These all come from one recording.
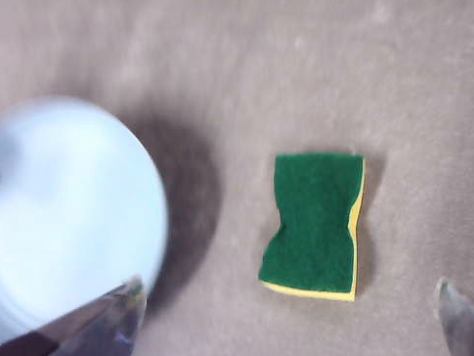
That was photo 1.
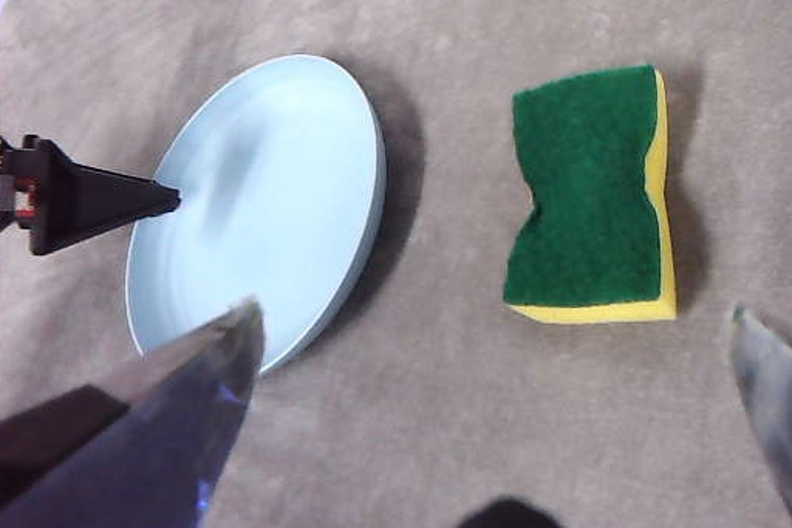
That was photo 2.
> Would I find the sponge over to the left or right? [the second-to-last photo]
right
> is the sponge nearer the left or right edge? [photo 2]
right
